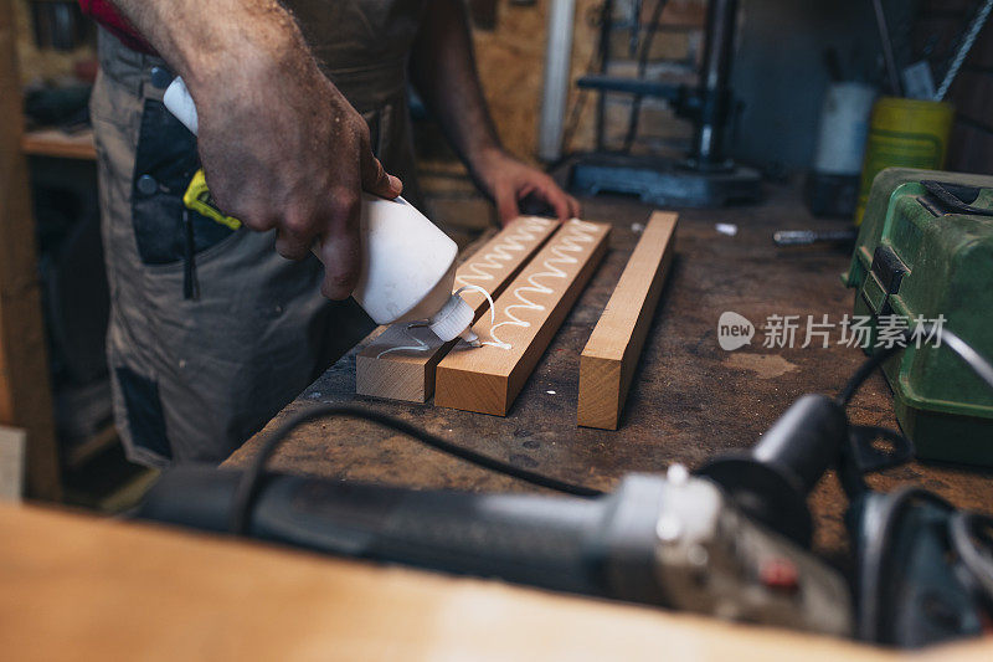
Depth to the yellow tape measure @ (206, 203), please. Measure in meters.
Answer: 0.927 meters
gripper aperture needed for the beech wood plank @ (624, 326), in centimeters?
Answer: 3.4 centimeters
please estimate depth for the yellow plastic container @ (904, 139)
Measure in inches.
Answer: 42.9 inches
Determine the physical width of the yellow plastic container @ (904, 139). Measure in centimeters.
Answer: 8.8 centimeters
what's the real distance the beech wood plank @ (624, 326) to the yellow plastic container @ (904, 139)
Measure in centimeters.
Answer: 51.7 centimeters
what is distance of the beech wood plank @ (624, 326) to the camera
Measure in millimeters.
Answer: 738 millimeters
